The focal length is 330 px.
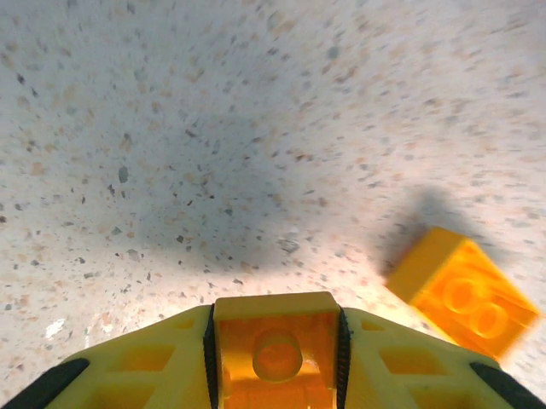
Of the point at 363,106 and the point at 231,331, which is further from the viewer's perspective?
the point at 363,106

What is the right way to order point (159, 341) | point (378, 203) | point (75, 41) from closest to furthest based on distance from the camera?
point (159, 341)
point (75, 41)
point (378, 203)

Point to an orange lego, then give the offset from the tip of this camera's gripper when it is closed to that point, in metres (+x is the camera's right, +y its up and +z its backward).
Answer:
[275,359], offset (-0.001, -0.002, 0.016)

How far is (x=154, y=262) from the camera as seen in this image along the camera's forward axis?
0.119 m

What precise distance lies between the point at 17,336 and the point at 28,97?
0.267ft

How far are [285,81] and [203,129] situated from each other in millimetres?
33

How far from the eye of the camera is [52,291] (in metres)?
0.114

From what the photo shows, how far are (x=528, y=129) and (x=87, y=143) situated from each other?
17.1 centimetres

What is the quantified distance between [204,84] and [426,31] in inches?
3.35

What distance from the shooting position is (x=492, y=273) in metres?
0.118

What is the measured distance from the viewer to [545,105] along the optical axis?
0.137 meters

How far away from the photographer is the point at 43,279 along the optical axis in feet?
0.371

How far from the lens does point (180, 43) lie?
11.0 centimetres

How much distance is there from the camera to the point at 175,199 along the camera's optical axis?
117mm

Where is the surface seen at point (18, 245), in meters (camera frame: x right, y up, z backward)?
(-0.085, -0.014, -0.110)

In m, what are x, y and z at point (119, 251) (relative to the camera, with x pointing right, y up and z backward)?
(-0.054, -0.017, -0.116)

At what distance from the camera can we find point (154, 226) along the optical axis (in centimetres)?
11.7

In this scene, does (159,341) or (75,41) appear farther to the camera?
(75,41)
